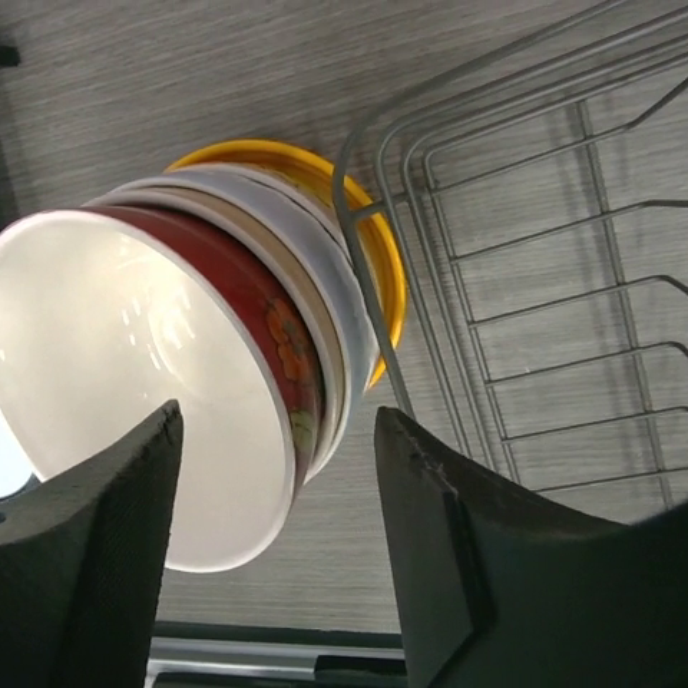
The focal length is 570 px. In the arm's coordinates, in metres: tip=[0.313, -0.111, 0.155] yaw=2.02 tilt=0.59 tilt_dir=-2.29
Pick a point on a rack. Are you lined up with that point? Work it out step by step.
Rack: pixel (433, 136)
Spot straight below the gripper: (283, 416)
Offset right in the image ~ 0.030 m
Offset up in the image ~ 0.072 m
Image right, in the arm's axes = (cos(yaw), sin(yaw)) = (cos(2.02), sin(2.02)) = (-0.434, 0.901)
Image up, in the arm's axes = (-sin(yaw), cos(yaw)) = (-0.901, -0.434)
Move = offset right * image right + offset up * image up = 0.030 * (-0.434, 0.901) + 0.072 * (-0.901, -0.434) = (-0.078, -0.004) m
Target = tip + move = (0.313, -0.111) + (-0.078, -0.004) = (0.235, -0.115) m
Length of the move = sqrt((-0.078)**2 + (-0.004)**2) = 0.078 m
Lined up (within 0.02 m)? 0.078 >= 0.02, so no
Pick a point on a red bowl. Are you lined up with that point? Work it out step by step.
Red bowl: pixel (214, 254)
Spot straight below the gripper: (283, 416)
Offset right in the image ~ -0.019 m
Offset up in the image ~ 0.041 m
Image right, in the arm's axes = (cos(yaw), sin(yaw)) = (cos(2.02), sin(2.02)) = (-0.434, 0.901)
Image up, in the arm's axes = (-sin(yaw), cos(yaw)) = (-0.901, -0.434)
Move = offset right * image right + offset up * image up = -0.019 * (-0.434, 0.901) + 0.041 * (-0.901, -0.434) = (-0.029, -0.035) m
Target = tip + move = (0.313, -0.111) + (-0.029, -0.035) = (0.284, -0.146) m
Length of the move = sqrt((-0.029)**2 + (-0.035)**2) = 0.045 m
Lined up (within 0.02 m)? 0.045 >= 0.02, so no
